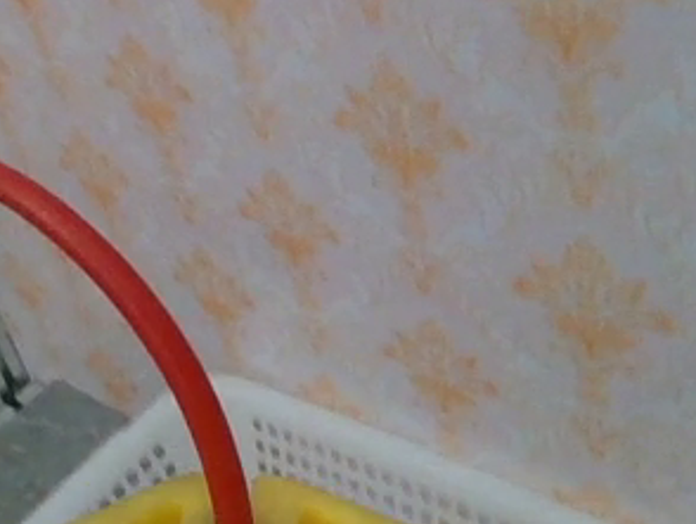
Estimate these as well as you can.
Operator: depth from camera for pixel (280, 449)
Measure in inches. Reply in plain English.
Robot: Maybe 20.3 inches.
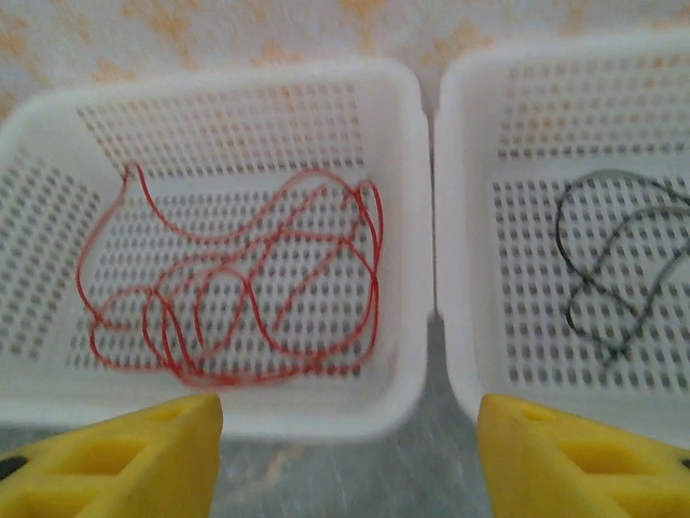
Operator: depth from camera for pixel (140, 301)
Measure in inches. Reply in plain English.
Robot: Maybe 14.4 inches.
